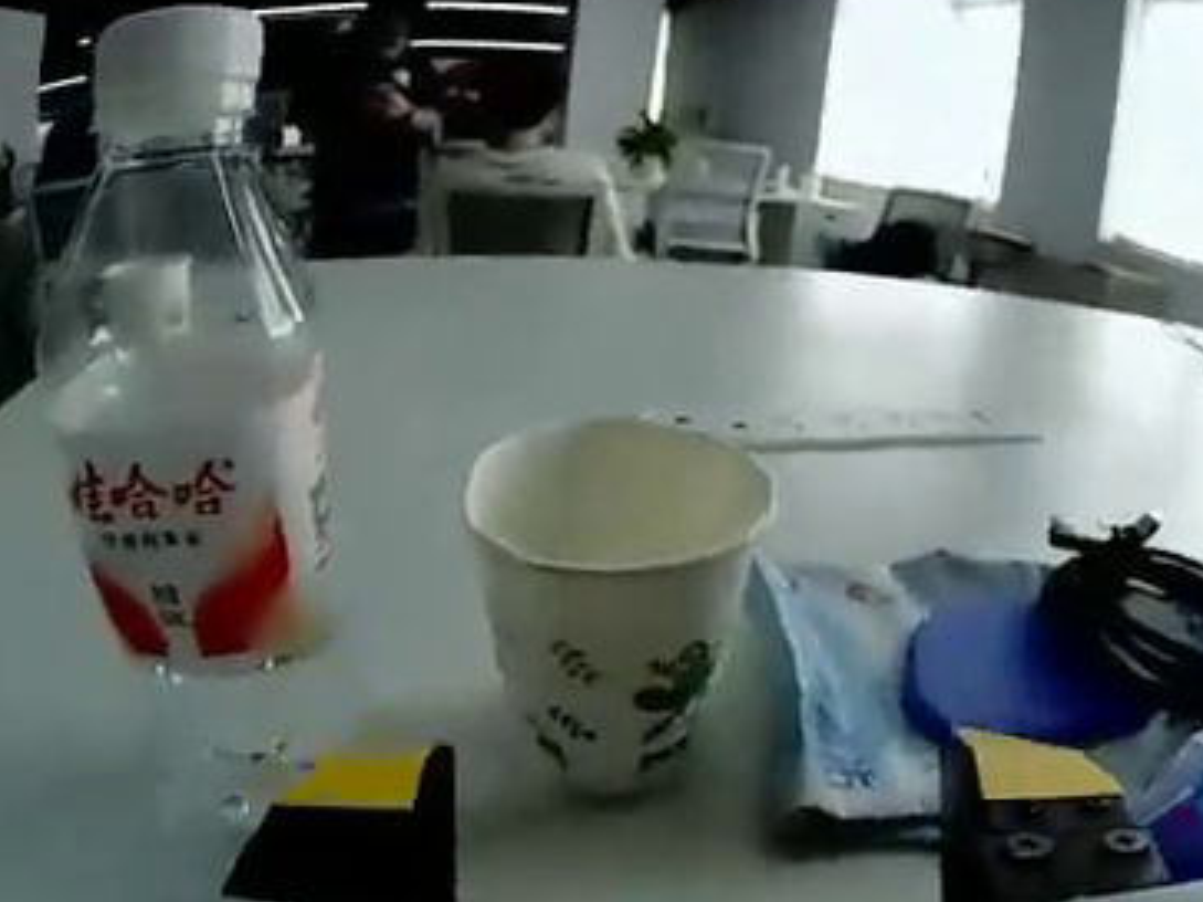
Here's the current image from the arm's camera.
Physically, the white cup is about 9 cm in length.
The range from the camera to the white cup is 13 cm.
